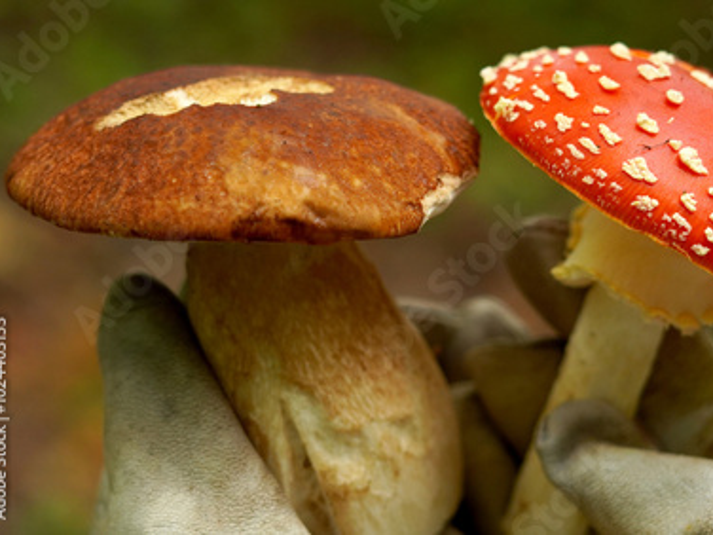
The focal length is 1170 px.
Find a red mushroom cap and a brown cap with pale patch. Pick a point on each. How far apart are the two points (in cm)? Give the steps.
Red mushroom cap: pixel (687, 169), depth ≈ 27.2 cm
Brown cap with pale patch: pixel (247, 158), depth ≈ 26.1 cm
Offset across the image ≈ 10.0 cm
Depth offset = 27.2 − 26.1 = 1.1 cm
Distance = √(offset across the image² + depth offset²) = √(10.0² + 1.1²) = 10.1 cm
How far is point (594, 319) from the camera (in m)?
0.326
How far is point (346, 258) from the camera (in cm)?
31.1
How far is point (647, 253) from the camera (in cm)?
29.8
